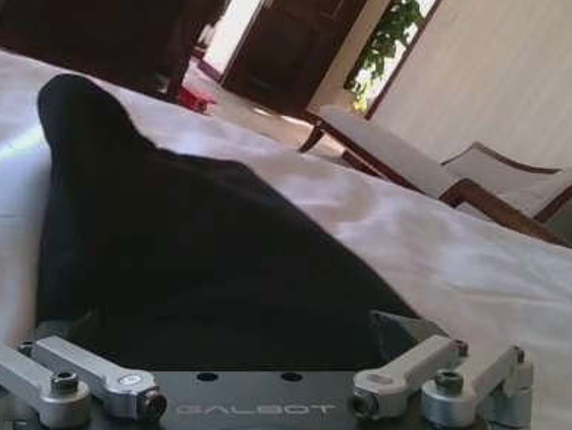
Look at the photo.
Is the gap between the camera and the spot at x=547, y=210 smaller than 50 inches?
No.
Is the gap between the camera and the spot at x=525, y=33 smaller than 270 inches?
Yes.
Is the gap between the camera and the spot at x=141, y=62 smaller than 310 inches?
Yes.
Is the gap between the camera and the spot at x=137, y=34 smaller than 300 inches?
Yes.
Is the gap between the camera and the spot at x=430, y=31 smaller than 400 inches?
Yes.
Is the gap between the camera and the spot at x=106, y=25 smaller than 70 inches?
No.
